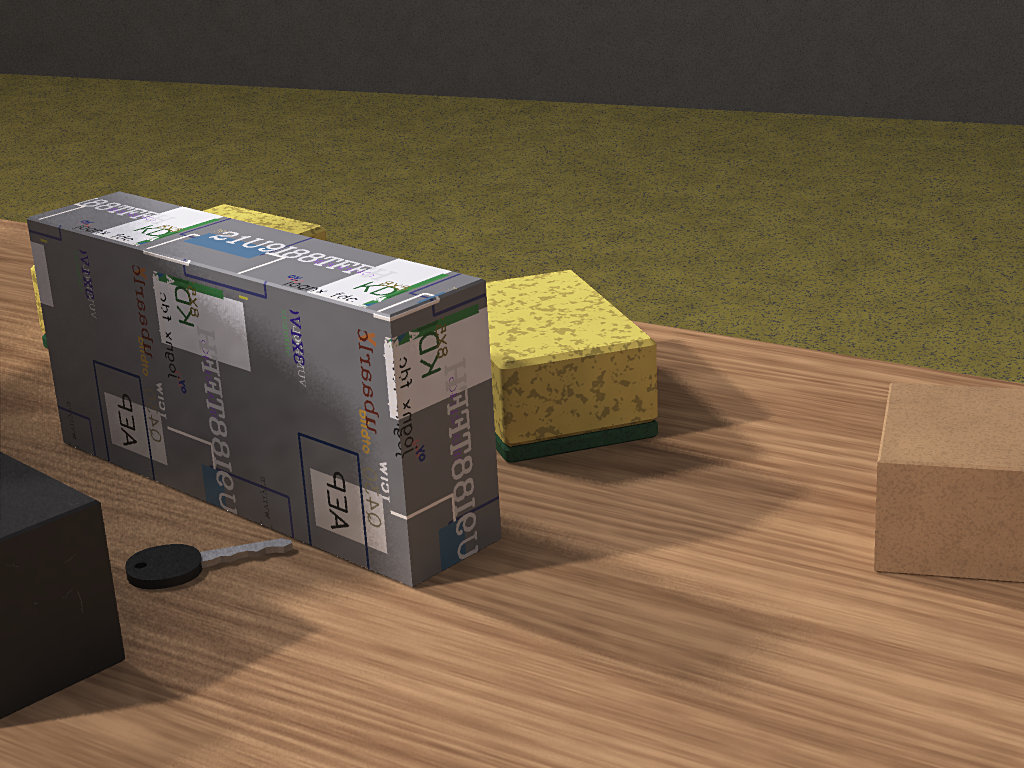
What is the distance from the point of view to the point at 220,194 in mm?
3280

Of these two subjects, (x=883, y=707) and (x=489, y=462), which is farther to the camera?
(x=489, y=462)

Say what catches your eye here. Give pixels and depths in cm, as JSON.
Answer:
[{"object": "sponge", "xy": [566, 368], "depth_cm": 60.1}]

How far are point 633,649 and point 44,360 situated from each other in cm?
35.3

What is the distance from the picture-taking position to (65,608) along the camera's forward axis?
0.475m

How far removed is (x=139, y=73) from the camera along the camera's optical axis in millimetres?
4355

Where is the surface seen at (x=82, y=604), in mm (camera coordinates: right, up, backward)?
(-121, -62, -479)

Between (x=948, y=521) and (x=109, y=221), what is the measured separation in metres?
0.305

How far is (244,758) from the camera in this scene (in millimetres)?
445

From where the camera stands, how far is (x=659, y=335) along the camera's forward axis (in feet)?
2.369

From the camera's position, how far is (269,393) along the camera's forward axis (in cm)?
54.5

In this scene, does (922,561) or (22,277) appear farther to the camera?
(22,277)

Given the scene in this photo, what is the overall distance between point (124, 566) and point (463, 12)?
3471 millimetres

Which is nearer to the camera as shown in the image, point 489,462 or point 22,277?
point 489,462

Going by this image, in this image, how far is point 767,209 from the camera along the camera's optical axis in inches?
117.79

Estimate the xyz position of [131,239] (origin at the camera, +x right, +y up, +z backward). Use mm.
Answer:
(-130, 49, -579)

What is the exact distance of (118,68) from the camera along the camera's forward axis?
4378mm

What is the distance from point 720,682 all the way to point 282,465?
167 millimetres
